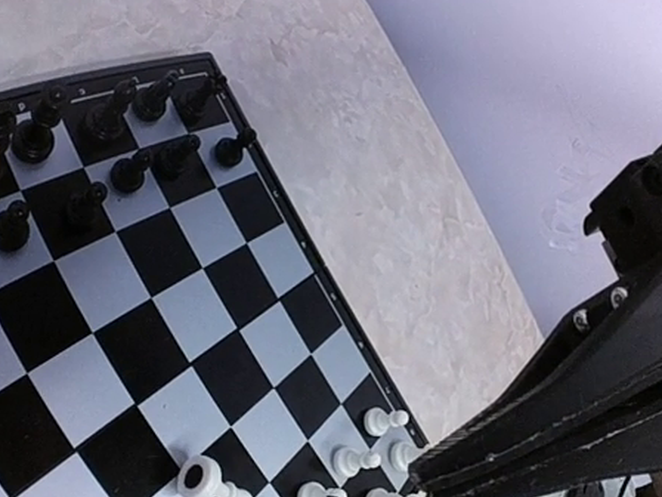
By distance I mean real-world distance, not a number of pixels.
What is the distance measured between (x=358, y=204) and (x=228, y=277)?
144 millimetres

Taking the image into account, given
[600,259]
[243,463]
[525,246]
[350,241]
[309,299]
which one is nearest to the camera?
[243,463]

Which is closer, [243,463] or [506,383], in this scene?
[243,463]

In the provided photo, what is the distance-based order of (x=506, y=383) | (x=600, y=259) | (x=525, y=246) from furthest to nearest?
(x=525, y=246) → (x=600, y=259) → (x=506, y=383)

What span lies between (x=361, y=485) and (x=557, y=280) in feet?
1.347

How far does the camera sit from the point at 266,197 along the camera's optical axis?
279 millimetres

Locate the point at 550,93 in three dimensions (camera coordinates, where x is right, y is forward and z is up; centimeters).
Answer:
(22.6, 49.6, 16.3)

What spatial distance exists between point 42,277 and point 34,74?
10.7cm

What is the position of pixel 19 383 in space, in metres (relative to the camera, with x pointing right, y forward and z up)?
(-0.111, 0.159, -0.046)

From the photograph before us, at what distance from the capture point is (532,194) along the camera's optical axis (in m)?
0.549

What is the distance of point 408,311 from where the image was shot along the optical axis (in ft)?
1.193

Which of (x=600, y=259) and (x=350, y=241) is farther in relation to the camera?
(x=600, y=259)

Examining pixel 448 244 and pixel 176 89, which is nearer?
pixel 176 89

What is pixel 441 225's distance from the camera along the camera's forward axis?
436 mm

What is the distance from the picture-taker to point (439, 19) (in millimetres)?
529

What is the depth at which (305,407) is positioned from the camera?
0.812 feet

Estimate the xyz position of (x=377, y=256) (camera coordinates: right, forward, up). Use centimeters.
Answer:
(3.2, 36.0, -0.6)

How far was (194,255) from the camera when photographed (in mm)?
233

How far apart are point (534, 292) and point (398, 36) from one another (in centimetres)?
34.0

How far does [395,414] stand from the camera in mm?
266

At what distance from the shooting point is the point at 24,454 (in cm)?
15.1

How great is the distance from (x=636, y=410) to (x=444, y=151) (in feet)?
1.401
